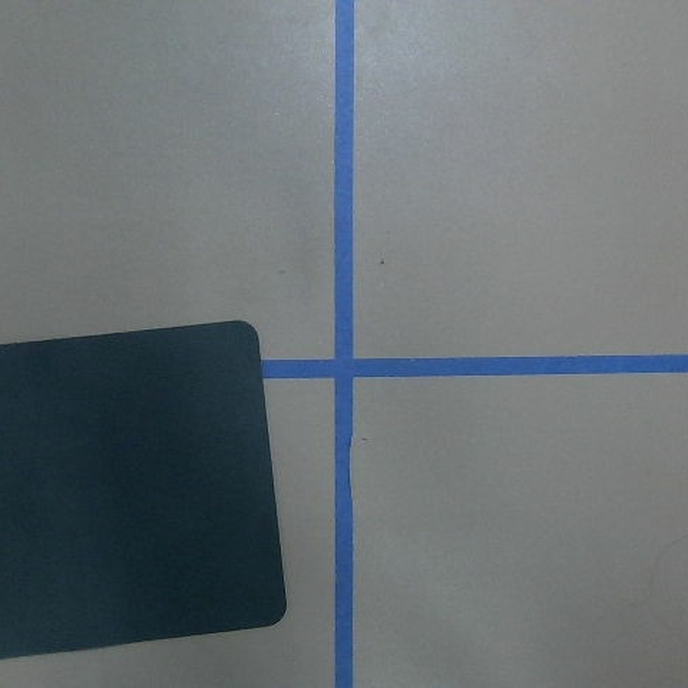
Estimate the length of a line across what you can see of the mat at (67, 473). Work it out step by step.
Real span ≈ 16.4 cm
Opposite edges: (53, 340), (86, 648)
Apparent span = √((86 − 53)² + (648 − 340)²) = 310 px
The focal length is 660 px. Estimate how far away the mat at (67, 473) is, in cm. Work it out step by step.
Depth = focal length × real span / apparent span = 660 × 16.4 / 310 = 34.9 cm
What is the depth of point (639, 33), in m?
0.363
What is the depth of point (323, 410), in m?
0.357
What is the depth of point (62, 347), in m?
0.345
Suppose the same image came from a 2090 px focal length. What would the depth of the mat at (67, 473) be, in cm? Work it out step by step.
Depth = focal length × real span / apparent span = 2090 × 16.4 / 310 = 110.6 cm
